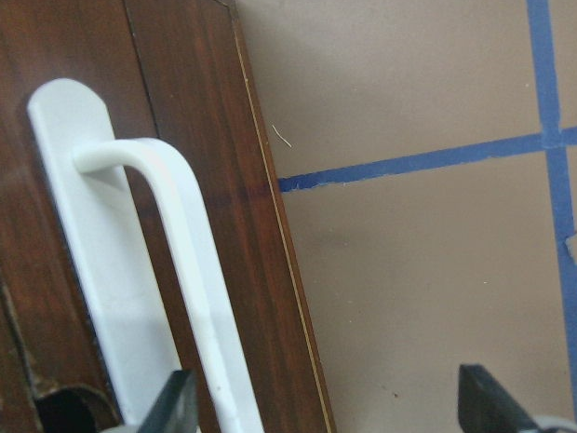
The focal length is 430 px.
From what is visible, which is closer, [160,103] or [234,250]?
[160,103]

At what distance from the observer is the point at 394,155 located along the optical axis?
257 millimetres

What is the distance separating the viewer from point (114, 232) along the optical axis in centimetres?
13.7

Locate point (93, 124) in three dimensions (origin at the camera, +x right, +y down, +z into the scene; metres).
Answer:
(-0.062, -0.029, 0.137)

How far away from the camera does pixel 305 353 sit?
0.28 meters

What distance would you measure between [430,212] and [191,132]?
0.482 feet

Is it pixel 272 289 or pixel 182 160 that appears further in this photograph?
pixel 272 289

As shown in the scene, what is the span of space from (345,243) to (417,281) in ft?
0.17

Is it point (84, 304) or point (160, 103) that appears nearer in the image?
point (84, 304)

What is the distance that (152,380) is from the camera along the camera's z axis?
14.0cm

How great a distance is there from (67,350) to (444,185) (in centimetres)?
20.8

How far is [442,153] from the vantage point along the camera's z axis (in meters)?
0.25

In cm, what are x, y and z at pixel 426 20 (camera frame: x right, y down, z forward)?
(7.7, -10.8, 23.6)

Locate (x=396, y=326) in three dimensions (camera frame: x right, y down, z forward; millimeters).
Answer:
(70, 71, 279)

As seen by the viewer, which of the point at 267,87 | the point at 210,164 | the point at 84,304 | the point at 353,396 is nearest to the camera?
the point at 84,304

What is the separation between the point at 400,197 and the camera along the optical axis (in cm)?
26.1

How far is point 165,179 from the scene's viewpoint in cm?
12.0

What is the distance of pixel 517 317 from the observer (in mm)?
251

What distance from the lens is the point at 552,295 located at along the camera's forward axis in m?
0.24

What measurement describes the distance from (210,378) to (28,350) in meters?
0.05

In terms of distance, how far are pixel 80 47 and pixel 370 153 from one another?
0.553 feet

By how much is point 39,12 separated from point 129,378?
0.377ft

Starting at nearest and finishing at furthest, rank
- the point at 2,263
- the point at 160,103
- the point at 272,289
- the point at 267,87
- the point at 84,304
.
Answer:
the point at 2,263 < the point at 84,304 < the point at 160,103 < the point at 272,289 < the point at 267,87
